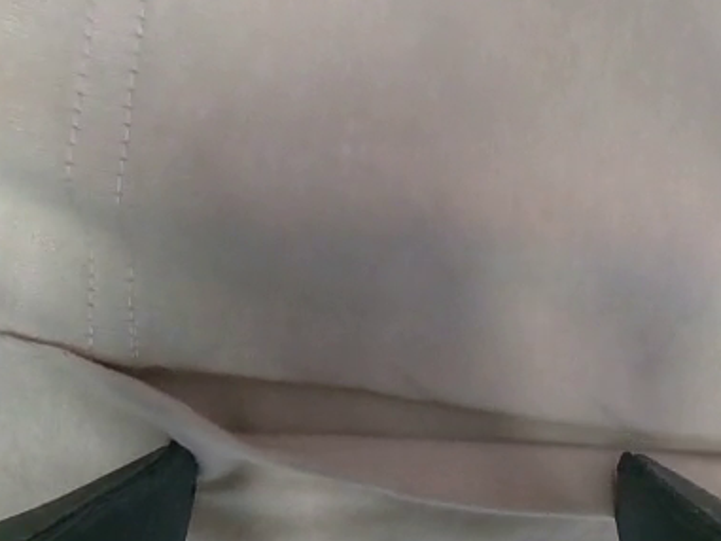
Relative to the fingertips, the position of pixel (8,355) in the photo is higher.
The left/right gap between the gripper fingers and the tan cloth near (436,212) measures 0.7 centimeters to the right.
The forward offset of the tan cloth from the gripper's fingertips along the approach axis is 2.4 centimeters.
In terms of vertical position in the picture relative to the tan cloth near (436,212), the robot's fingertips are further down.
